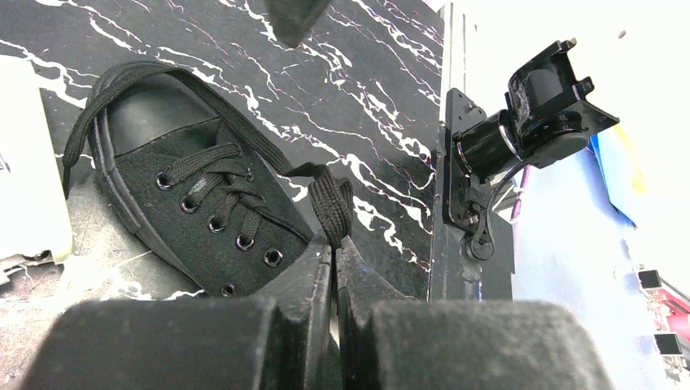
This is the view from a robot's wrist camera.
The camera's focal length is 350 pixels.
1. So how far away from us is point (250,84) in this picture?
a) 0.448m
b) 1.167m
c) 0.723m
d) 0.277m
d
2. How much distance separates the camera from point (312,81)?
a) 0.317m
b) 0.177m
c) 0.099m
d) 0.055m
a
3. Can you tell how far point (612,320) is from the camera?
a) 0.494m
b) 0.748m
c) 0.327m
a
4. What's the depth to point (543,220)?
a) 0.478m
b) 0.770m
a
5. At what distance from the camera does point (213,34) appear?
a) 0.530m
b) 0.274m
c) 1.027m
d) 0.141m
b
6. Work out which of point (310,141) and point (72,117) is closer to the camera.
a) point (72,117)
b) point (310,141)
a
